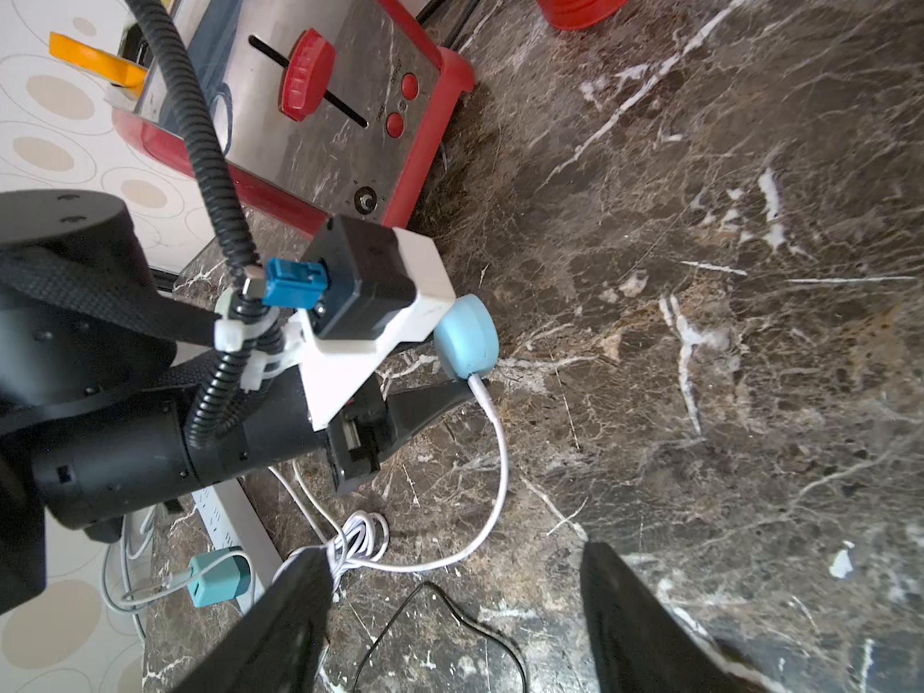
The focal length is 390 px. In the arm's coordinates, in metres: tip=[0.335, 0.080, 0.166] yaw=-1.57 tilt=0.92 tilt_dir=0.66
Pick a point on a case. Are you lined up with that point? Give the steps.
Case: pixel (466, 337)
Going straight down, the gripper lands at: (632, 495)
Error right in the image ≈ -0.061 m
Error up in the image ≈ 0.078 m
Image right, in the arm's axes = (cos(yaw), sin(yaw)) = (cos(-1.57), sin(-1.57)) = (0.001, -1.000)
Image up, in the arm's axes = (-sin(yaw), cos(yaw)) = (1.000, 0.001)
Move = error right · image right + error up · image up = -0.061 · (0.001, -1.000) + 0.078 · (1.000, 0.001) = (0.078, 0.061) m
Goal = tip + move = (0.335, 0.080) + (0.078, 0.061) = (0.413, 0.141) m
Length of the move = √(0.078² + 0.061²) = 0.099 m
Lined up (within 0.02 m)? 0.099 ≥ 0.02, so no
